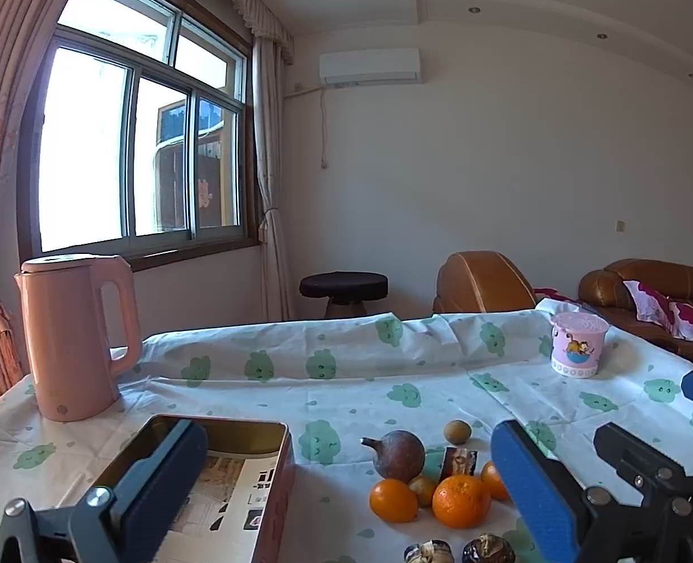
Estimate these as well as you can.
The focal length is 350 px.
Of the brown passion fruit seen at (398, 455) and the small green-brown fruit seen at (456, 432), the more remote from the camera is the small green-brown fruit.
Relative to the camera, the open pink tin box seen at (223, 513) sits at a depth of 22.0 centimeters.
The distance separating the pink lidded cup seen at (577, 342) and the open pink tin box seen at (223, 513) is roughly 50.9 centimeters.
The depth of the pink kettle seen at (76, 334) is 34.4 centimeters.
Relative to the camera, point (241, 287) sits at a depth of 221.6 centimeters.
